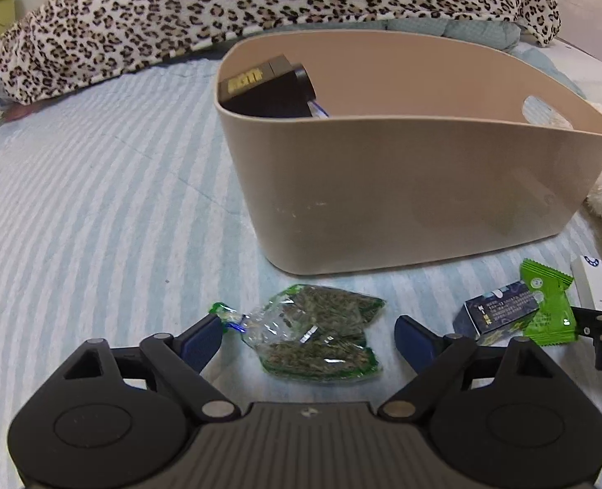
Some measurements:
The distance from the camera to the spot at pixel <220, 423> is 0.056 meters.
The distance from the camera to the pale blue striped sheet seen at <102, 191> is 0.254 meters.
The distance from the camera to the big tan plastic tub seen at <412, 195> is 0.141 meters.
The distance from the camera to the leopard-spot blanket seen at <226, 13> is 0.443 meters.
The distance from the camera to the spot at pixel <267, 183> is 0.139 meters.
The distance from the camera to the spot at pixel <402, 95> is 0.288 meters.
